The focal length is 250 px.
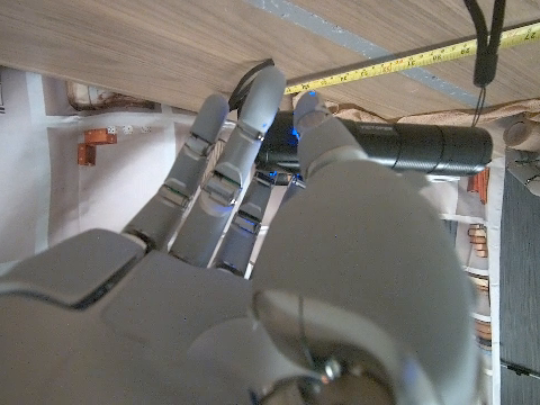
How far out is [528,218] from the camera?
5.277ft

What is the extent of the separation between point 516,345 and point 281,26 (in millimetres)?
2134

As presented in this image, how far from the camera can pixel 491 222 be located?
0.997 m

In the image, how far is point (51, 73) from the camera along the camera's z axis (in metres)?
0.340

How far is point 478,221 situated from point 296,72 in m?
0.866

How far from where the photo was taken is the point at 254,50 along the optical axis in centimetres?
30.8

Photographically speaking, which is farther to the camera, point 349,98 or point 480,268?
point 480,268

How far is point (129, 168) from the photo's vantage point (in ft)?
1.315

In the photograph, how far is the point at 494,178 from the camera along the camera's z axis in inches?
39.06

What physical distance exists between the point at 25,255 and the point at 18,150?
146mm

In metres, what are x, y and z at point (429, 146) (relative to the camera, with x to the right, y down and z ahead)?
(0.082, -0.027, 0.141)

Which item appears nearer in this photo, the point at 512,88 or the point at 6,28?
the point at 6,28

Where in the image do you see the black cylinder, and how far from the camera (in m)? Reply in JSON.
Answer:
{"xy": [425, 146], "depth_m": 0.141}

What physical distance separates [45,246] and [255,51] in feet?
1.279

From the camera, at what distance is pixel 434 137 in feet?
0.468

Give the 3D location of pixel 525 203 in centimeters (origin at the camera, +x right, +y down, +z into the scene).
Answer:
(147.8, 0.8, 162.1)

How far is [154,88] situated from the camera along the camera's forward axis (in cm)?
38.3
